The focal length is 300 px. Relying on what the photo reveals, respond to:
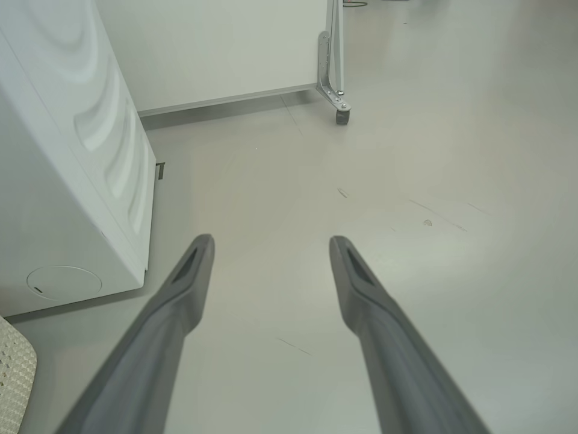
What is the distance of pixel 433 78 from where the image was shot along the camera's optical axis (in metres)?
1.05

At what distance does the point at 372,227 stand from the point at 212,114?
62.9 cm

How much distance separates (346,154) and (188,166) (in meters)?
0.40

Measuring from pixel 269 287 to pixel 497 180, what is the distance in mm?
542

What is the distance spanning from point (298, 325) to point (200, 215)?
304 millimetres

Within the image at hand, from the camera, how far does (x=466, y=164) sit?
0.71 m

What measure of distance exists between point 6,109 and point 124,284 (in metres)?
0.29

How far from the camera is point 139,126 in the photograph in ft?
2.04

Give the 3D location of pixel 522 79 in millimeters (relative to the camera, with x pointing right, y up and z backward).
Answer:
(771, 455, -1028)

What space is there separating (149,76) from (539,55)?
1.43 meters

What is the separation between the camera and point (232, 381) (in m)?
0.39

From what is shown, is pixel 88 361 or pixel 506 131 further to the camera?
pixel 506 131

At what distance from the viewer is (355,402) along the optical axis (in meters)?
0.38

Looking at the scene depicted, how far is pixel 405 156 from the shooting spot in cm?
73.6

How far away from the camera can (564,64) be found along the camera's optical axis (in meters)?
1.12

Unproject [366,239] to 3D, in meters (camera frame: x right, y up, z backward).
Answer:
(0.139, -0.039, -0.559)

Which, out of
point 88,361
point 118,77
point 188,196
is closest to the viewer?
point 88,361

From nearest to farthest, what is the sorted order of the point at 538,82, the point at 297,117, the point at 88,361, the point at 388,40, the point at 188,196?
1. the point at 88,361
2. the point at 188,196
3. the point at 297,117
4. the point at 538,82
5. the point at 388,40

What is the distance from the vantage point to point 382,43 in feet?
4.44

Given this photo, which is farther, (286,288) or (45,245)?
(286,288)

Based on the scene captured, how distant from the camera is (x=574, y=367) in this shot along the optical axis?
40.7 cm

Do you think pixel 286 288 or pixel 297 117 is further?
pixel 297 117

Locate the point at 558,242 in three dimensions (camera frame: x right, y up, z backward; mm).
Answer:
(468, -45, -550)
